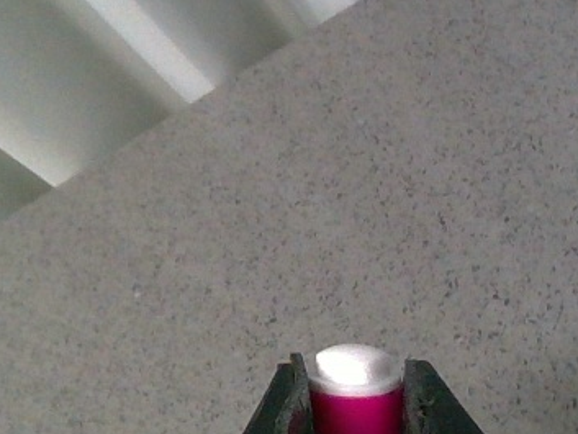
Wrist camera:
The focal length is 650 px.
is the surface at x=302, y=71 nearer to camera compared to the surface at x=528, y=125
no
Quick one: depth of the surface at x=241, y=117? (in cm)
42.8 cm
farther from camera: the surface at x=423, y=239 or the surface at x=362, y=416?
the surface at x=423, y=239
